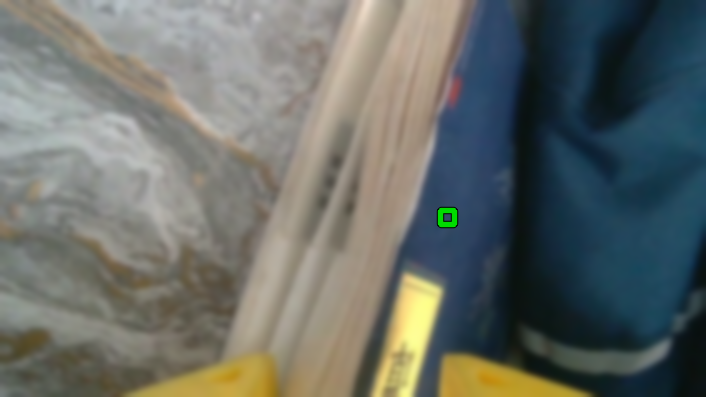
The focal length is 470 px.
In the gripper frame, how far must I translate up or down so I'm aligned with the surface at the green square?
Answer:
Up 1.7 centimeters.
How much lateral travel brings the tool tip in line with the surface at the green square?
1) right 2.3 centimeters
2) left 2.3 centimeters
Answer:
1)
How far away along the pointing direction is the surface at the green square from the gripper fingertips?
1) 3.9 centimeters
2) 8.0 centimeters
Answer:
1)
